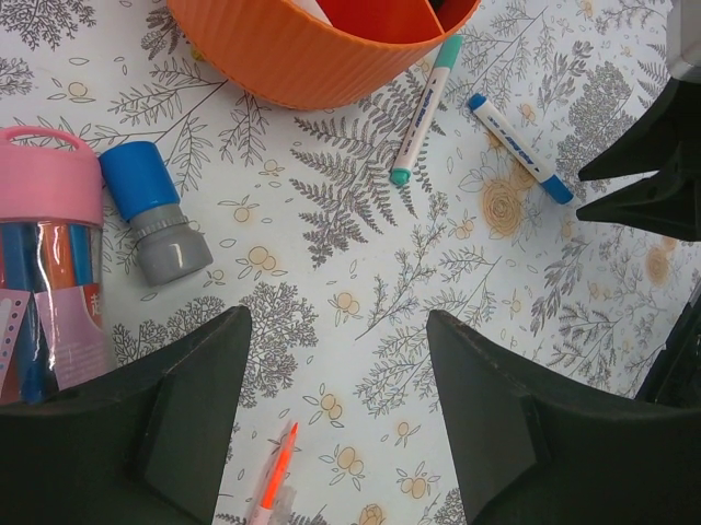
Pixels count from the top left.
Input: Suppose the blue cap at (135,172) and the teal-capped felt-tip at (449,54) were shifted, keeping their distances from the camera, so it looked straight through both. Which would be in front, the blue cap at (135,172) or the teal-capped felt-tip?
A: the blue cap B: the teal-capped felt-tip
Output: A
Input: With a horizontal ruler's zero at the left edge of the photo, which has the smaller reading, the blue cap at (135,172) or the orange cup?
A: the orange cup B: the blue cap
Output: B
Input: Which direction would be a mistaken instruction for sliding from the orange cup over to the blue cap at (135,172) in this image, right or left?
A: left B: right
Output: B
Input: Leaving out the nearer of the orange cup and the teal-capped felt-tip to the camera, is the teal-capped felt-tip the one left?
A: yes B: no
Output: A
